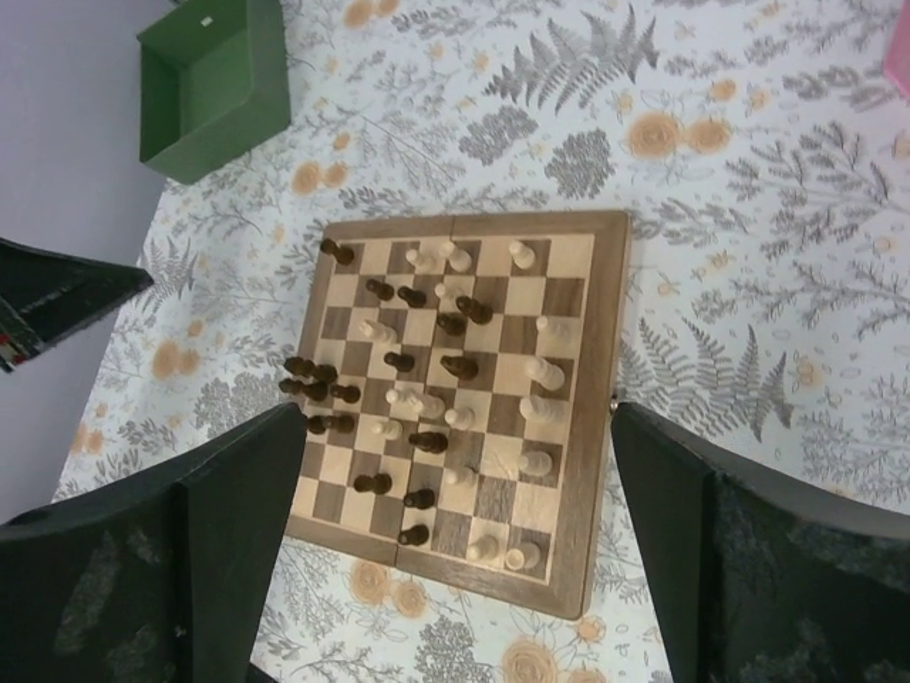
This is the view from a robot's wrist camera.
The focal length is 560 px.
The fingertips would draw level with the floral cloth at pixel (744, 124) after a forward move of 30.8 centimeters.
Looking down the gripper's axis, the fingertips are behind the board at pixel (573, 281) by 22.3 centimeters.
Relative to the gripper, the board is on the right.
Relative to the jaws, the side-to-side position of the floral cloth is 21.3 centimeters to the right.
